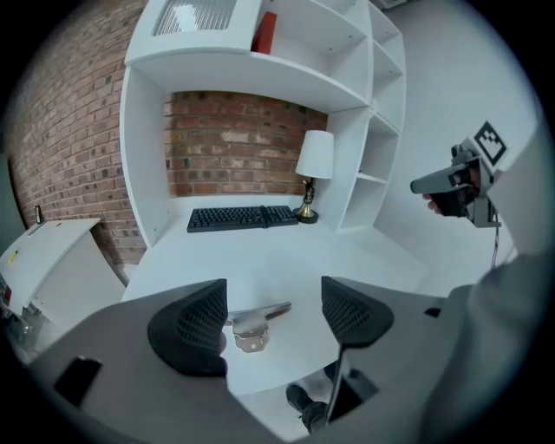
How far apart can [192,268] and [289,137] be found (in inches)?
25.74

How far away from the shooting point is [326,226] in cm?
58.4

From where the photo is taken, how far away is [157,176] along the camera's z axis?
0.34 m

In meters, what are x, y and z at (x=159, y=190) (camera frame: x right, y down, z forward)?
(-0.409, -0.105, 0.363)

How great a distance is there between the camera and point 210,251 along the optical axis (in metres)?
0.36

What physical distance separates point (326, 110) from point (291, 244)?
0.59 meters

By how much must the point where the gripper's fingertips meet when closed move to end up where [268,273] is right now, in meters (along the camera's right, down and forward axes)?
(-0.028, 0.088, 0.221)

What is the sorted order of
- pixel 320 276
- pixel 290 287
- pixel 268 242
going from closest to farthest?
pixel 290 287, pixel 320 276, pixel 268 242

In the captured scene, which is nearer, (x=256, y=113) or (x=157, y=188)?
(x=157, y=188)

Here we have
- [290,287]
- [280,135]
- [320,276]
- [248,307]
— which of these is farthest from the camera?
[280,135]

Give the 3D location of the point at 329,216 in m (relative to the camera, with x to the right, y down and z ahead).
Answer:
(0.243, -0.018, 0.575)

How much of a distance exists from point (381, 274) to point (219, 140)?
2.644ft

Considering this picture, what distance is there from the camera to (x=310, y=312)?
0.25 metres

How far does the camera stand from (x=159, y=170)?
0.35 metres

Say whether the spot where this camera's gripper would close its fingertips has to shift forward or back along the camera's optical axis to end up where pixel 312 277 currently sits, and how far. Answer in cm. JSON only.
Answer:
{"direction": "forward", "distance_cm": 22.5}

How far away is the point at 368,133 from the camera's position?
1.808ft

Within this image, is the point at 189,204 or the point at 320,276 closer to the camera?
the point at 320,276

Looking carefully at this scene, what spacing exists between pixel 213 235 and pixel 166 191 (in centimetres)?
27.0

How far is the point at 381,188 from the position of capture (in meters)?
0.55

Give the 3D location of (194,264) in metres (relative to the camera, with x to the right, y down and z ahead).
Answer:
(-0.220, 0.119, 0.313)

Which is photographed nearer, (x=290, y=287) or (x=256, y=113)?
(x=290, y=287)

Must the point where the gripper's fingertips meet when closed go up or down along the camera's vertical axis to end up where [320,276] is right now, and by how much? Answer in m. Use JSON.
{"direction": "down", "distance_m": 0.105}

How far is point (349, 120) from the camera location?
393 millimetres

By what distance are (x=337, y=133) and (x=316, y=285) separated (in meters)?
0.58

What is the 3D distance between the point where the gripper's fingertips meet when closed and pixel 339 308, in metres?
0.06

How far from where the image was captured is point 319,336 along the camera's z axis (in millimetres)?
206

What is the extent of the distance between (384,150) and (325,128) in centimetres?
32.3
